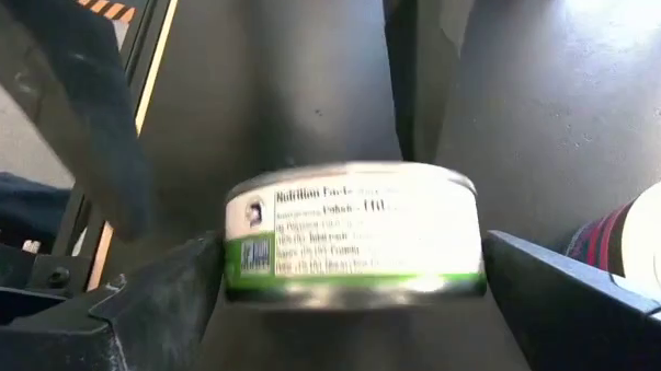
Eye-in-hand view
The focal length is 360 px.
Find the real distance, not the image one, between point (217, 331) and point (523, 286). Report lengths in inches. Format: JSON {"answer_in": 4.9}
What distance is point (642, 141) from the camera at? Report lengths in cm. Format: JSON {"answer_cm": 20.5}
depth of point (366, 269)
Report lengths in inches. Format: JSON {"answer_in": 3.4}
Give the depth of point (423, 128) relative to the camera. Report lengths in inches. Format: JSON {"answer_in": 3.8}
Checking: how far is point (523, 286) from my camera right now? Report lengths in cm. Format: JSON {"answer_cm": 8.8}
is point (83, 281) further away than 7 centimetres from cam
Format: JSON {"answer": true}
